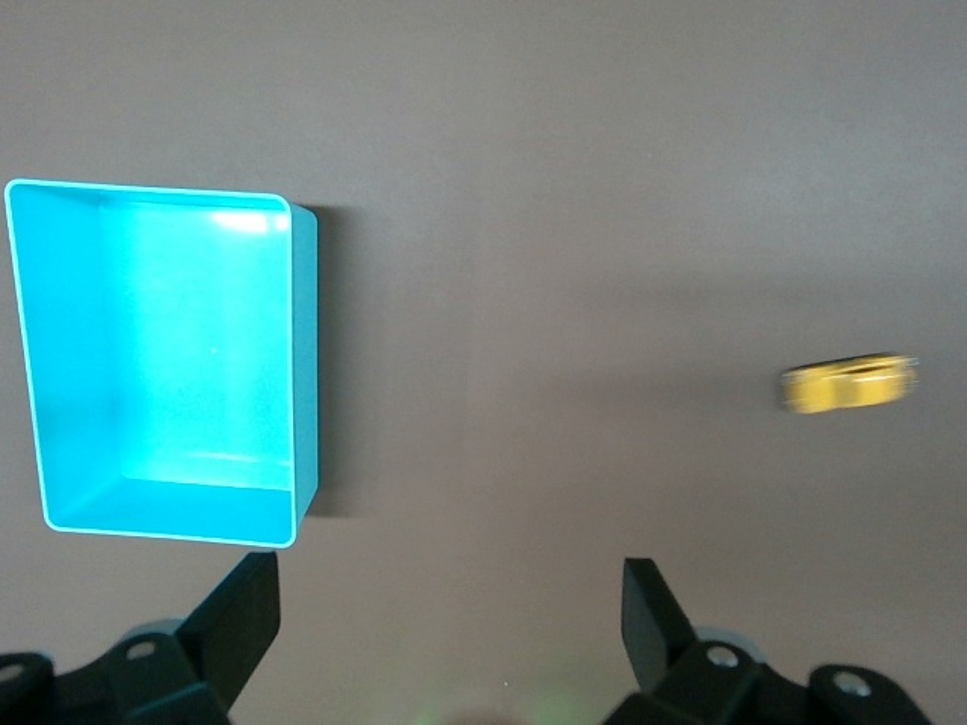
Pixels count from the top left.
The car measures 53 mm across.
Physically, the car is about 139 mm in length.
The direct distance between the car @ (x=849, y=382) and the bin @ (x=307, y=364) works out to 545 mm.
